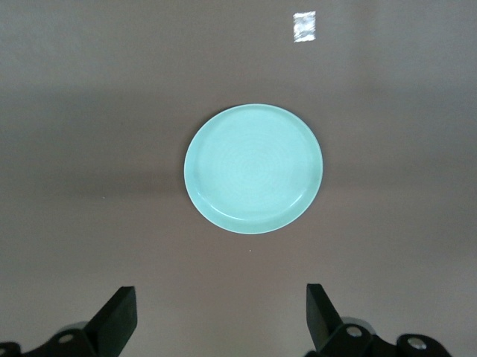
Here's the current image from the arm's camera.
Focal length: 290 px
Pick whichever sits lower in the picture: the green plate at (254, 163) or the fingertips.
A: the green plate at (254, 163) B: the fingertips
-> B
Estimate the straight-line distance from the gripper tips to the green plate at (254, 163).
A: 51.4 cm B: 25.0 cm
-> B
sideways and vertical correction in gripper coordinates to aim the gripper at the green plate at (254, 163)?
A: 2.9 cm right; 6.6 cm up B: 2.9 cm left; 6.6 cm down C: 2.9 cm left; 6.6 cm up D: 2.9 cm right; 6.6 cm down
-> A
